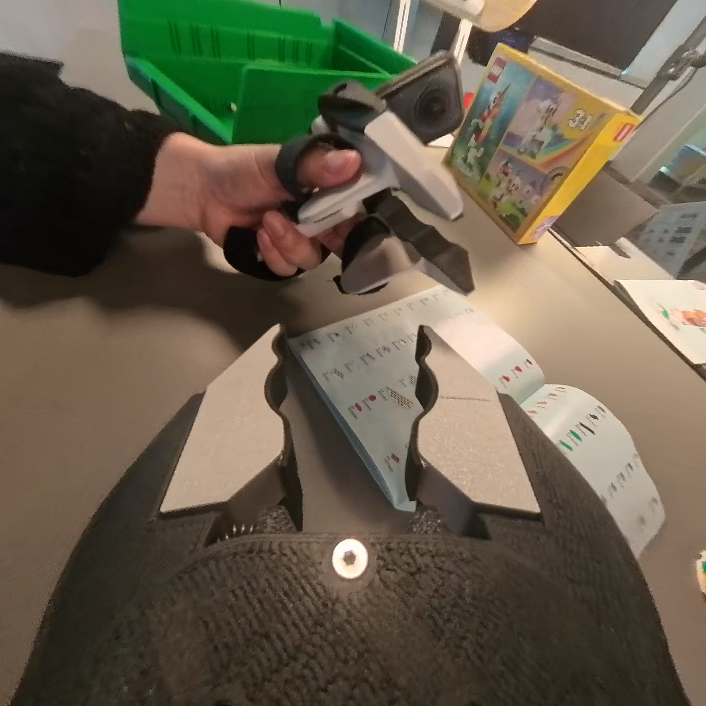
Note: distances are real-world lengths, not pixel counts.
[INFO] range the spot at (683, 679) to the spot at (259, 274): 12.8 inches
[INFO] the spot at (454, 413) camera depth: 3.3 inches
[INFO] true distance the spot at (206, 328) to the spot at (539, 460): 7.8 inches
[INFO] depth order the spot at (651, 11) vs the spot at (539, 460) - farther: the spot at (651, 11)
